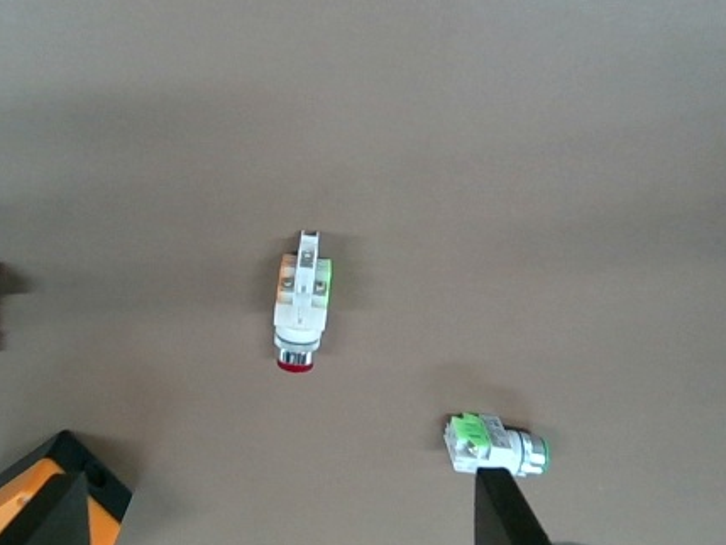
The camera is separated from the red button near (x=303, y=305) by 378 millimetres.
From where the picture was taken, the surface at (x=88, y=278) is about 400 millimetres away.
Measured in 3D, the distance from the red button near (x=303, y=305) to the surface at (x=681, y=423) is 278 millimetres.
As far as I can tell, the surface at (x=341, y=444) is 456 millimetres from the camera.
The Euclidean distance from the surface at (x=341, y=444) to the surface at (x=564, y=83) measures 272 millimetres.
The surface at (x=659, y=410) is more remote from the camera than the surface at (x=564, y=83) by 87 millimetres.
The surface at (x=659, y=410) lies at a distance from the surface at (x=403, y=335) of about 185 millimetres.
